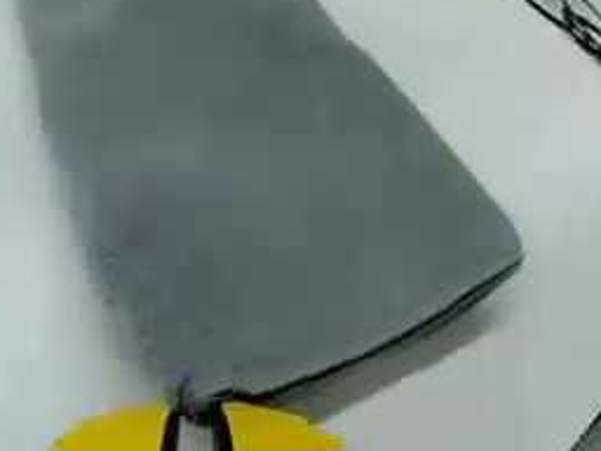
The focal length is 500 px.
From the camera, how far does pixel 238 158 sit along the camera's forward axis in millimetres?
199

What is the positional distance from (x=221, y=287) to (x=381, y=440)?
0.274 ft

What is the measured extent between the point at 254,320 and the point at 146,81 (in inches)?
4.84

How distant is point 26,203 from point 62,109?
0.167 feet

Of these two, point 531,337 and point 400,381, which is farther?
point 531,337

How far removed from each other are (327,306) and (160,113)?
0.107m

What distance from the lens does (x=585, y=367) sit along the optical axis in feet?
0.765

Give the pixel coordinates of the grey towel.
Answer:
(233, 137)

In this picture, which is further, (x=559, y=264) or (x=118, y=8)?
(x=559, y=264)

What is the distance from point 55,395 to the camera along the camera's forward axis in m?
0.139

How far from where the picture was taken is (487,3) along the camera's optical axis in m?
0.496

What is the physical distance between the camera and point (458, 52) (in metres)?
0.380

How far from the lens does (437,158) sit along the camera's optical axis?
234 millimetres

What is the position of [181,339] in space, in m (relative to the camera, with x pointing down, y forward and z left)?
(0.036, 0.150, 0.036)

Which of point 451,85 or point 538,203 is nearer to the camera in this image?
point 538,203

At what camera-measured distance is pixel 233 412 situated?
0.346ft

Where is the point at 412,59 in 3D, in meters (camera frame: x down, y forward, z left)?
(-0.116, 0.340, -0.083)

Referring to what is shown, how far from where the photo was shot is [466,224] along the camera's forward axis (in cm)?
21.5
